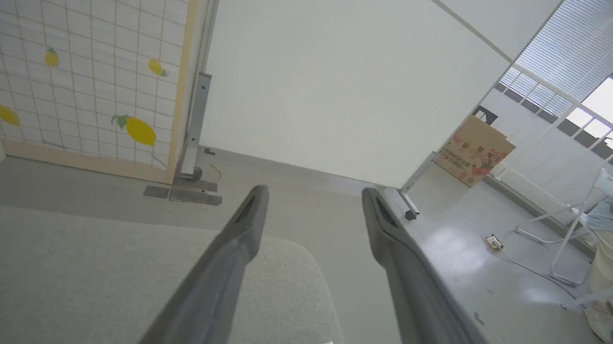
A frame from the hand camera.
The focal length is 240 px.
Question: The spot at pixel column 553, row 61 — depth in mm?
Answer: 1973

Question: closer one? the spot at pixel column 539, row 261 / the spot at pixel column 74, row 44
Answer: spot at pixel column 74, row 44

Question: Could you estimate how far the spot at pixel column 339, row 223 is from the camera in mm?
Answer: 1043

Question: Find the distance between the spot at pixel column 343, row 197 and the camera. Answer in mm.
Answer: 1202

